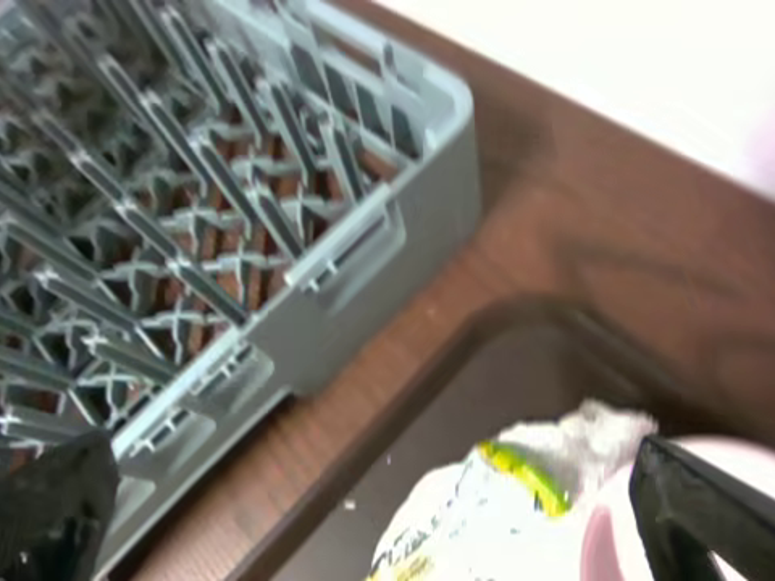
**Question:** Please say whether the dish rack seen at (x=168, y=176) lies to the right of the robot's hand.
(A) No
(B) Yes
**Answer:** A

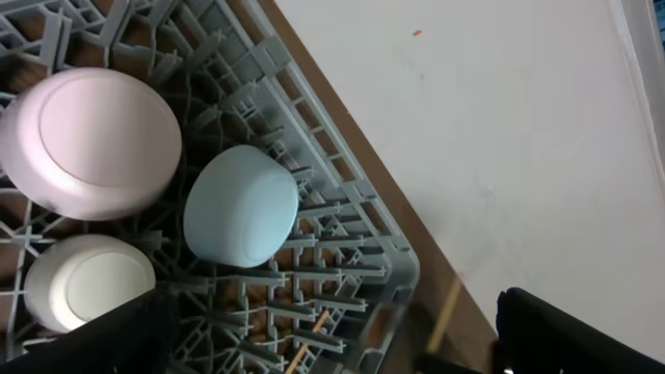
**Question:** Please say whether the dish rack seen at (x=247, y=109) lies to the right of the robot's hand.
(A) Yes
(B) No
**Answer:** B

